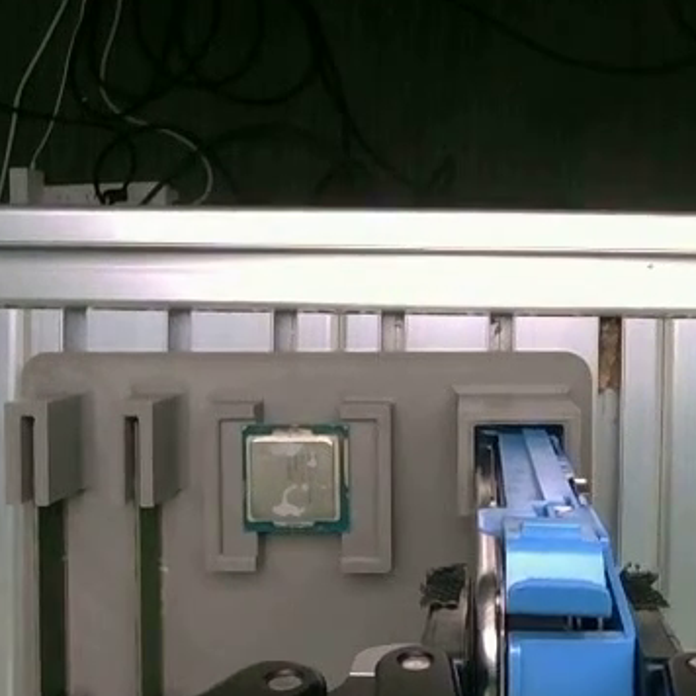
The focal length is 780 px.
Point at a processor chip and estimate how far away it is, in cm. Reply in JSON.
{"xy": [292, 462], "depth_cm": 26.6}
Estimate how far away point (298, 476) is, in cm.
26.6
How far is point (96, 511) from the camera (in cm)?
27.9
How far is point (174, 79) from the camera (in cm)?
113.1
